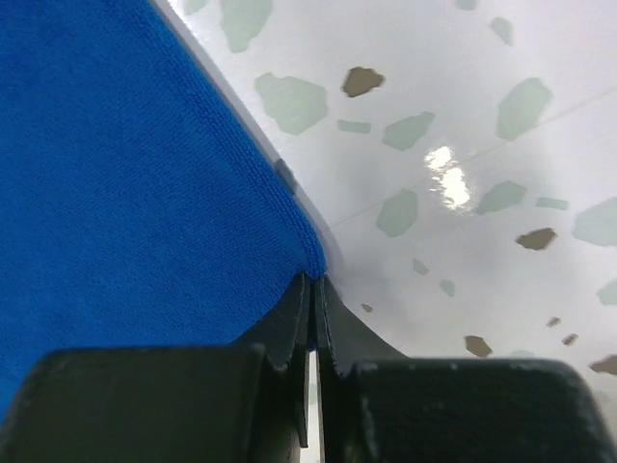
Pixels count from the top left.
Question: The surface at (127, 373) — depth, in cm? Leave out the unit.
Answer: 3.3

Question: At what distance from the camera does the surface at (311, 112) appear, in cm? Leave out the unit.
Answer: 12.3

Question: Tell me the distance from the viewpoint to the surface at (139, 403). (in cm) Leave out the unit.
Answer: 3.1

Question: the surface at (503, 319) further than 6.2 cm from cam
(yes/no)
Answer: Yes.

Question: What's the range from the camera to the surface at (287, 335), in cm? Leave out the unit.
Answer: 8.5

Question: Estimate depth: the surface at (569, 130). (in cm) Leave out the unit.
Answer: 11.6

